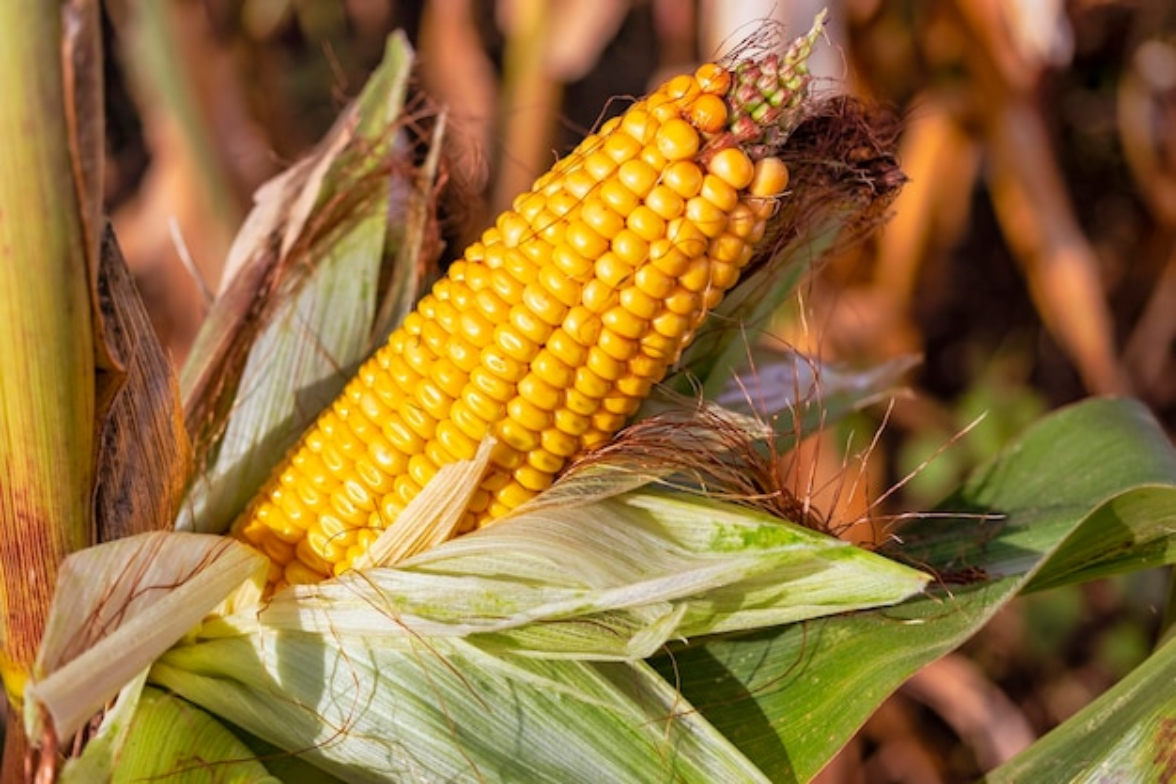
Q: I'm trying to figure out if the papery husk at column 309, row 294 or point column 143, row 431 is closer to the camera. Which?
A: point column 143, row 431
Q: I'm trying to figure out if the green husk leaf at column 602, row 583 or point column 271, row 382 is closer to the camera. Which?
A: the green husk leaf at column 602, row 583
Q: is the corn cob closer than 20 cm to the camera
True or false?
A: false
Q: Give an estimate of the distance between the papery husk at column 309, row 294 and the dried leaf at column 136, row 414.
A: 8.5 cm
